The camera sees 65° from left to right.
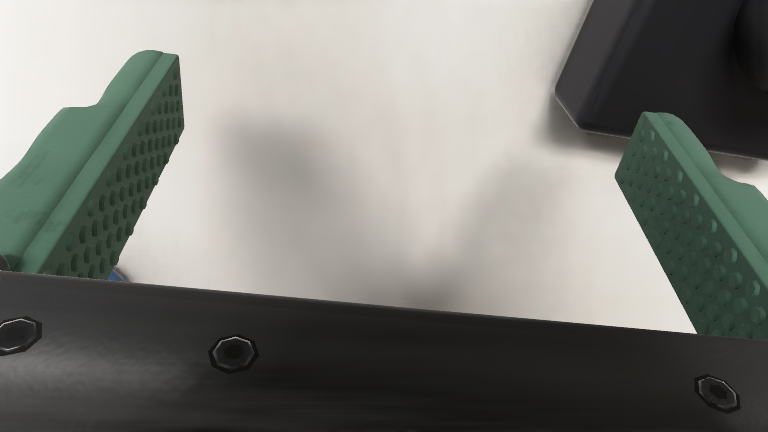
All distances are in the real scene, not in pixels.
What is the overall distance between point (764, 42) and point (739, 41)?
11mm

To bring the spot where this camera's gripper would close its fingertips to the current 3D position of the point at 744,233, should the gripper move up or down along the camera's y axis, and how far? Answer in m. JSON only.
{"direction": "down", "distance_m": 0.027}

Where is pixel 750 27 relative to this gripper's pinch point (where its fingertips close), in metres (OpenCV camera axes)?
(0.093, -0.027, 0.014)

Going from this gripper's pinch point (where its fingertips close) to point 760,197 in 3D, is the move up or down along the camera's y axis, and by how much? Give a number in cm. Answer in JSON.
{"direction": "down", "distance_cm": 2.0}

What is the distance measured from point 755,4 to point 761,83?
21 millimetres

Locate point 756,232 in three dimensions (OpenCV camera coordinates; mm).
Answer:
(69, 3, 112)

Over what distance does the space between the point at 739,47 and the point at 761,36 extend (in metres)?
0.01

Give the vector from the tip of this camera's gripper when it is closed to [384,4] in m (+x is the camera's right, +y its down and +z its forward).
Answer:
(-0.007, -0.041, 0.036)

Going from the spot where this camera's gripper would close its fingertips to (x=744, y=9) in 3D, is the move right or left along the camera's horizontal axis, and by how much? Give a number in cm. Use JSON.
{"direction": "right", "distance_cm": 9.2}

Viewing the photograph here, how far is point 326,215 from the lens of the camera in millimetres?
235

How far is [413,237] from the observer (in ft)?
0.81

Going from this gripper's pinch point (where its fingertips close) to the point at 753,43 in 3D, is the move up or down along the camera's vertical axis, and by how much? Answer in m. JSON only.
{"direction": "up", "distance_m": 0.023}

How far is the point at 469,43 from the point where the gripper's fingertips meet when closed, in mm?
61

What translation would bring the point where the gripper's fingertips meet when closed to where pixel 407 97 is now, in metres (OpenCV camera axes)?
(0.001, -0.016, 0.057)

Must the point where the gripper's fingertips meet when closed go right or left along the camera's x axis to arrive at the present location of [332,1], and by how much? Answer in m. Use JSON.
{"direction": "left", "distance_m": 0.022}

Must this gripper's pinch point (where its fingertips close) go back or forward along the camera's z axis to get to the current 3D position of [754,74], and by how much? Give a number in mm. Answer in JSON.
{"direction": "forward", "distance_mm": 19}

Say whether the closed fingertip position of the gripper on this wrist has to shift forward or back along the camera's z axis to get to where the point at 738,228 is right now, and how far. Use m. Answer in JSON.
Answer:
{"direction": "back", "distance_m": 0.037}

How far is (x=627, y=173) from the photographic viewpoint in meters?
0.15

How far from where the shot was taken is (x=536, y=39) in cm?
20.0

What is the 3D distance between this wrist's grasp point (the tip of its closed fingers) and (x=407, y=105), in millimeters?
60
